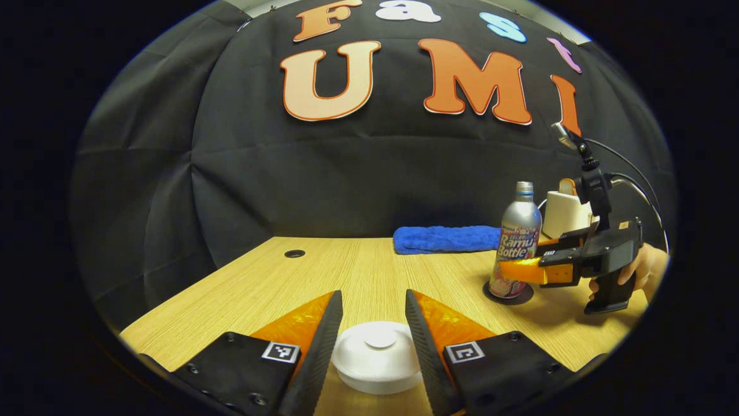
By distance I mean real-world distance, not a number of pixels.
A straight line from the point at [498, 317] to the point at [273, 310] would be 33.4 centimetres long.
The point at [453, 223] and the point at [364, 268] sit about 32.0 centimetres from each other.
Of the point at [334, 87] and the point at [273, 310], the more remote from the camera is the point at [334, 87].
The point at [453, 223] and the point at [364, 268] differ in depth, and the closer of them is the point at [364, 268].
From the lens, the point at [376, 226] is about 61.4 centimetres away.
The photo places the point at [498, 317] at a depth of 20.5 centimetres.
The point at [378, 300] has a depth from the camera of 29.8 centimetres.
